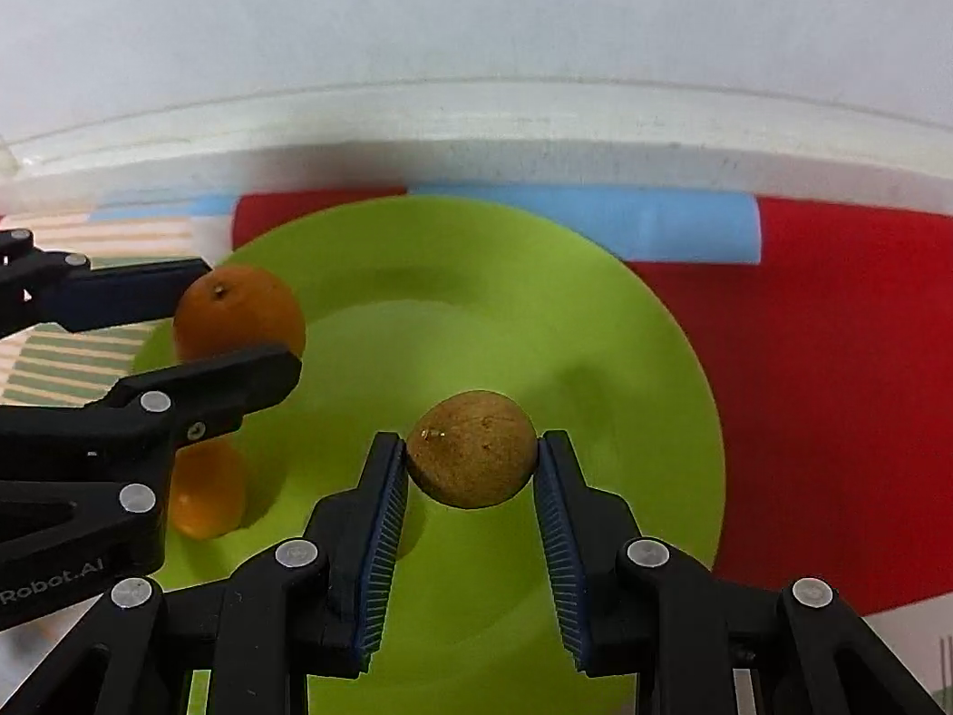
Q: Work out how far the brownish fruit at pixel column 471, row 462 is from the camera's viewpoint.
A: The depth is 10.4 centimetres.
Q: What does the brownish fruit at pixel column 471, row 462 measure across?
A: Maybe 2.6 centimetres.
